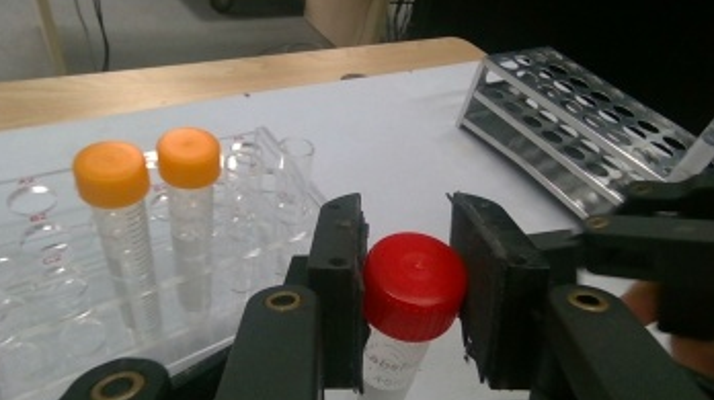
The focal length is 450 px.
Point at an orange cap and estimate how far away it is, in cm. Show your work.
Position in the image: (111, 177)
Edge pixels: (102, 141), (118, 205)
Apparent span = sqrt((118 - 102)**2 + (205 - 141)**2) = 66 px
Physical span ~ 2.1 cm
Depth = focal length * physical span / apparent span = 450 * 2.1 / 66 = 14.3 cm
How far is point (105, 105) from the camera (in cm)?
38.1
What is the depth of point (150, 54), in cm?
173.1
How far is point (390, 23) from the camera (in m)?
1.888
